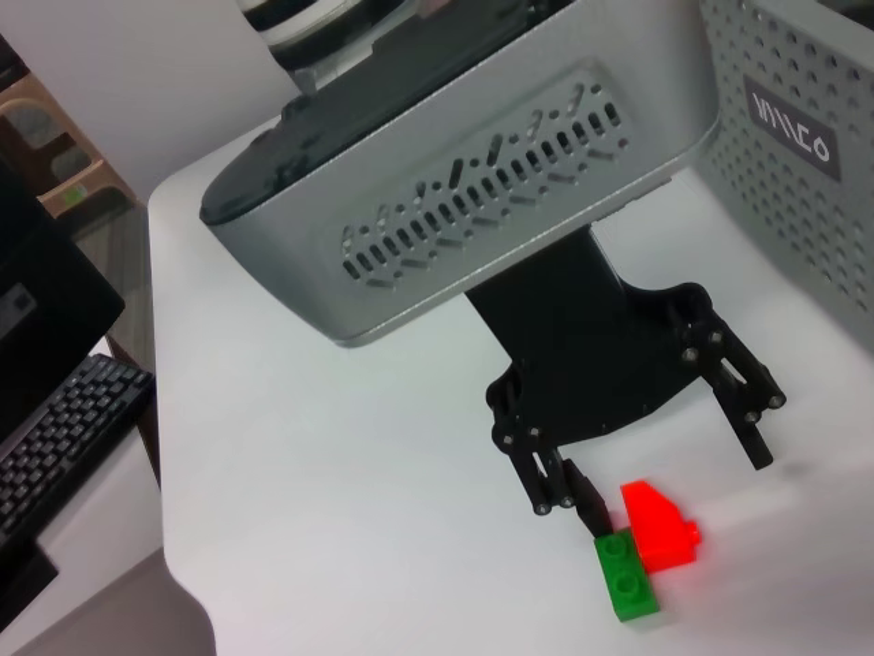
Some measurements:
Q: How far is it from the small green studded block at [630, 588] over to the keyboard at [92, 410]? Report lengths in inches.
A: I get 26.3 in.
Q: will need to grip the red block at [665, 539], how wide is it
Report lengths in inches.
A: Probably around 0.8 in.
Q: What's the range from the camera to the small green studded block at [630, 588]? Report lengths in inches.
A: Estimated at 12.1 in.
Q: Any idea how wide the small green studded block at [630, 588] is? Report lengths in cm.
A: I'd estimate 1.4 cm.
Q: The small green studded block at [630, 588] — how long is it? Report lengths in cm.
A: Probably 3.0 cm.
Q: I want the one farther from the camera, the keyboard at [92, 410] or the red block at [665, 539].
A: The keyboard lies farther out.
